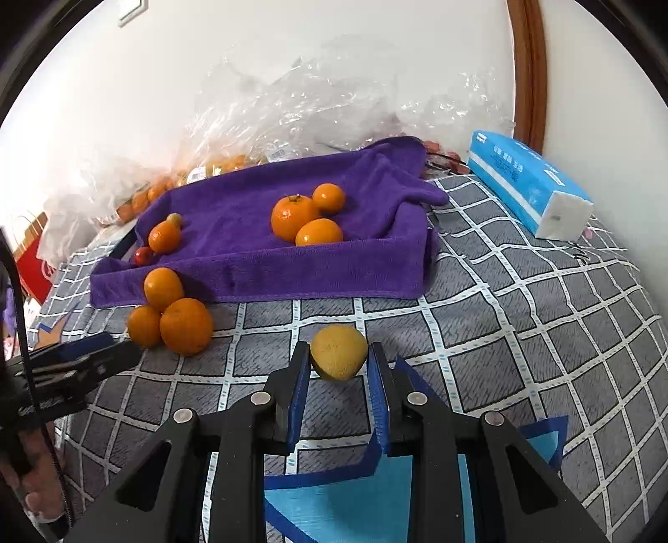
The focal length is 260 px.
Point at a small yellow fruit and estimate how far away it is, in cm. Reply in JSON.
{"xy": [338, 351], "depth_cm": 10.8}
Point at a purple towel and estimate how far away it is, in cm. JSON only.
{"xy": [259, 259], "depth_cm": 16.3}
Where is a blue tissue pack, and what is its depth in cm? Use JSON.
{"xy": [526, 184], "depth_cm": 18.1}
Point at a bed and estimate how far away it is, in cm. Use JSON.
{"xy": [522, 318], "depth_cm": 13.4}
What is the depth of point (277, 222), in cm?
20.8
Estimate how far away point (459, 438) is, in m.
0.062
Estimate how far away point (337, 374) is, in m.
0.107
